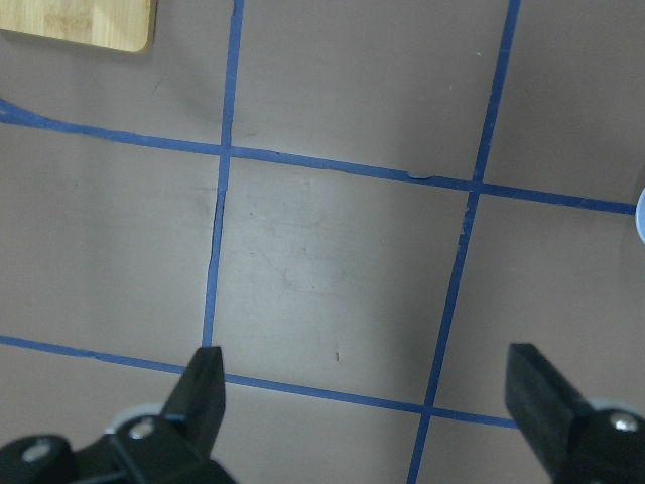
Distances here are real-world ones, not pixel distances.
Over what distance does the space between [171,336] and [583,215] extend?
0.42m

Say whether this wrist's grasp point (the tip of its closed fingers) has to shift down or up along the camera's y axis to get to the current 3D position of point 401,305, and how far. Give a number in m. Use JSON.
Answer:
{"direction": "down", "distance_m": 0.026}

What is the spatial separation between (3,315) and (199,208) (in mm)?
248

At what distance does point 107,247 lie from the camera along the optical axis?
0.47 m

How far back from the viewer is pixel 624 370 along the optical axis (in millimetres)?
470

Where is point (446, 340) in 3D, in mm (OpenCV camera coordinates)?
(117, 101, 474)

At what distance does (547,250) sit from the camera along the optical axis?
1.469 ft

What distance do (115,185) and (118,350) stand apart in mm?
176

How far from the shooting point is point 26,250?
480 millimetres

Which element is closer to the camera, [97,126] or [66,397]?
[97,126]

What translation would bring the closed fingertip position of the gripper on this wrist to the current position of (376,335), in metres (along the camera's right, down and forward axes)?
(0.035, 0.058, 0.319)

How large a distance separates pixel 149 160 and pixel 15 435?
1.174 ft

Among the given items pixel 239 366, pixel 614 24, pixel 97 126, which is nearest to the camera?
pixel 614 24

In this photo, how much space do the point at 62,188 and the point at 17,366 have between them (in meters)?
0.21

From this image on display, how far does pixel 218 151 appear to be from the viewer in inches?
17.57

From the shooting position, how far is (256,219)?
45.8cm

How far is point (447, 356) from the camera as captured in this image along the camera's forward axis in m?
0.48

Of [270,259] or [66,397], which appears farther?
[66,397]

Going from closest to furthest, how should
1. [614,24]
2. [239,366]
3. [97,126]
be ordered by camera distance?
[614,24]
[97,126]
[239,366]

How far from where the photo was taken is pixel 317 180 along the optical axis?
1.465 feet

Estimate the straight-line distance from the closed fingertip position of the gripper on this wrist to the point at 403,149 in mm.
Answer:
307

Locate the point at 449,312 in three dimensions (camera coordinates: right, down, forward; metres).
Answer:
(0.118, 0.071, 0.467)

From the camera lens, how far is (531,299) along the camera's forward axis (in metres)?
0.46

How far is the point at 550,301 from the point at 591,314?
0.04 meters

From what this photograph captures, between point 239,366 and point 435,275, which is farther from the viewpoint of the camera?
point 239,366

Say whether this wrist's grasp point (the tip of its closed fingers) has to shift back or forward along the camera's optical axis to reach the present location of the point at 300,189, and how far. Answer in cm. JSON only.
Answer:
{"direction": "forward", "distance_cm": 29.0}

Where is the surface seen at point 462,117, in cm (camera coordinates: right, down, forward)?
(11.9, -11.1, 42.6)
